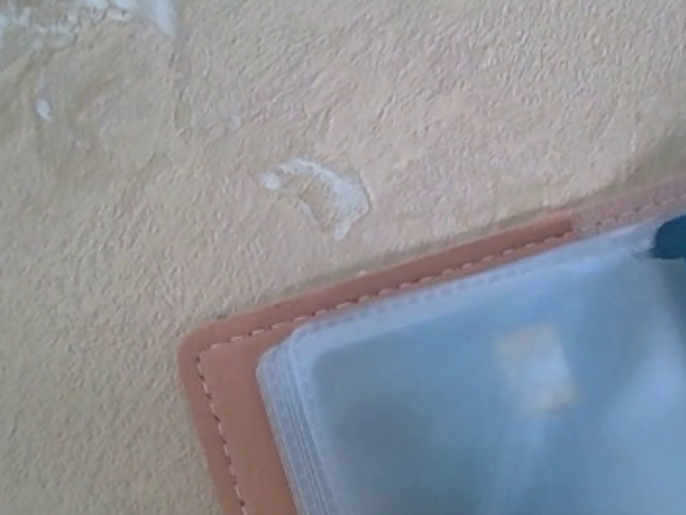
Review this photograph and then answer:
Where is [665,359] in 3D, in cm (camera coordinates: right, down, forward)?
(4.0, 1.3, 8.9)

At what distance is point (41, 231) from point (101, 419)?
0.091ft

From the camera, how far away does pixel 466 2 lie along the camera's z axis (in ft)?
0.365

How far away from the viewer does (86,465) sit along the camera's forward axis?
0.350 feet

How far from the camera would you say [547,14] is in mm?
110

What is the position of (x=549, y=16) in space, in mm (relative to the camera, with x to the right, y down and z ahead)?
(30, -35, 110)

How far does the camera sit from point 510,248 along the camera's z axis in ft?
0.350

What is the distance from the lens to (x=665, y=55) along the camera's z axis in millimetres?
109

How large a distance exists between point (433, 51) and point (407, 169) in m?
0.018

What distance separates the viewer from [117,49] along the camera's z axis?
113 mm

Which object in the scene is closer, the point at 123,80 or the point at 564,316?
the point at 564,316

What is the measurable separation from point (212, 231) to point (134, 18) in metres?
0.032

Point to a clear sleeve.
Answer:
(485, 438)

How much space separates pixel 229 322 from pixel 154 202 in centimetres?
2.0

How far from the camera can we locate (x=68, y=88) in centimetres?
11.2

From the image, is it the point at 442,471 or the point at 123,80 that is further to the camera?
the point at 123,80

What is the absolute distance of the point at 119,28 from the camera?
11.3cm
